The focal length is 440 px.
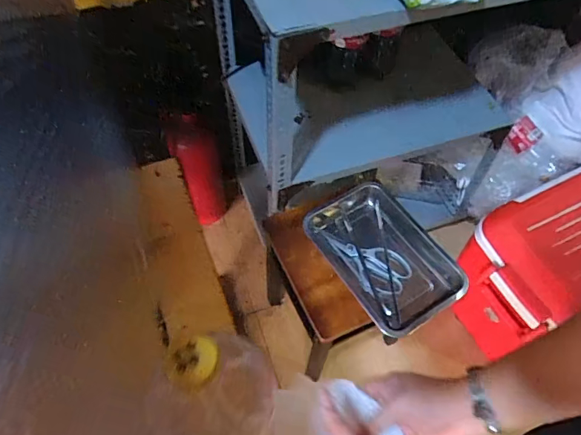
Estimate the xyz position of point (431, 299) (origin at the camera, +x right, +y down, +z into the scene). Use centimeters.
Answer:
(27.4, 16.0, 86.4)

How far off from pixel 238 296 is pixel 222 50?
2.189 ft

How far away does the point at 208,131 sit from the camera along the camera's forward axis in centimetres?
122.7

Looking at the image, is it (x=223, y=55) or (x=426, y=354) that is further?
(x=426, y=354)

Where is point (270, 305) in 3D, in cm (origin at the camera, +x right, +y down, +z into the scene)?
(-5.8, 25.3, 127.9)

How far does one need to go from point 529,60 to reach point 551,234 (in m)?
0.552

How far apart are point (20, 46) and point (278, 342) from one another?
92.6 cm

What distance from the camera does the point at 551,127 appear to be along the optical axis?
122.2 centimetres

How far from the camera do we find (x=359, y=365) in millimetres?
1347

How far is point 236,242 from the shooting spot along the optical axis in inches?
54.32

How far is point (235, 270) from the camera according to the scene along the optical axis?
1341 millimetres

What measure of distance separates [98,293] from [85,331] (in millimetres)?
48

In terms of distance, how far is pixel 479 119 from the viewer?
48.04 inches

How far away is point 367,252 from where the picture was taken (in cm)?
92.6

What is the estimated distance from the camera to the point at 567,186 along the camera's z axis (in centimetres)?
105.9

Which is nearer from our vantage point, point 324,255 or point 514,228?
point 324,255

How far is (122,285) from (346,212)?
1.757ft

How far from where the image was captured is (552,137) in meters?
1.227

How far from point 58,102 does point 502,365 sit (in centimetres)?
103.8

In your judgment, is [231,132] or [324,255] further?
[231,132]

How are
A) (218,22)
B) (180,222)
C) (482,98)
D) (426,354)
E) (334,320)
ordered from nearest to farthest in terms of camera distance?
(180,222) → (334,320) → (218,22) → (482,98) → (426,354)

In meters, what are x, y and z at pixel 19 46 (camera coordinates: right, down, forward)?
(-0.579, -0.366, 0.947)

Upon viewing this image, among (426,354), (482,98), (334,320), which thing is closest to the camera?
(334,320)
